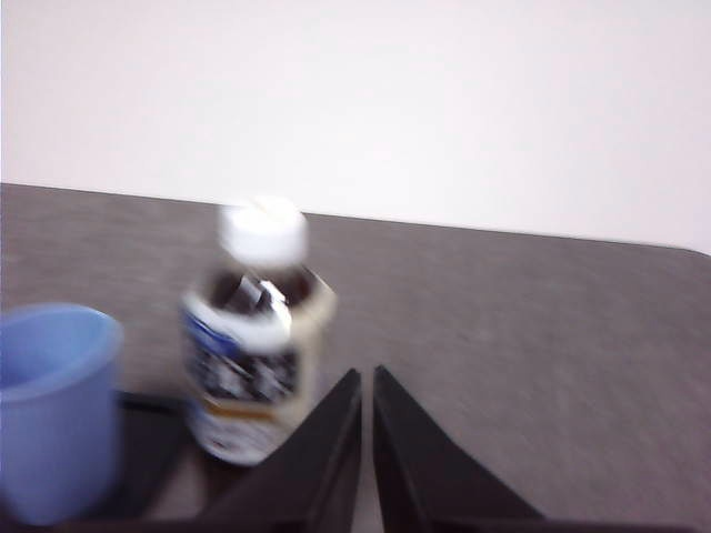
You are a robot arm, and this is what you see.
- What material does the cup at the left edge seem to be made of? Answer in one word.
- Plastic
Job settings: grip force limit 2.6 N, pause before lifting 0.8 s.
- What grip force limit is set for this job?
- The grip force limit is set to 2.6 N.
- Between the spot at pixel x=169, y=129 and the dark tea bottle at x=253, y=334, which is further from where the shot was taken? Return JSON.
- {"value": "spot at pixel x=169, y=129"}
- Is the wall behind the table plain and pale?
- Yes, it's plain and pale.
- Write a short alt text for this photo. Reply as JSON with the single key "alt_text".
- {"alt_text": "A blurry view of a blue cup and a white-capped bottle on a dark grey surface, with dark gripper fingers in front."}
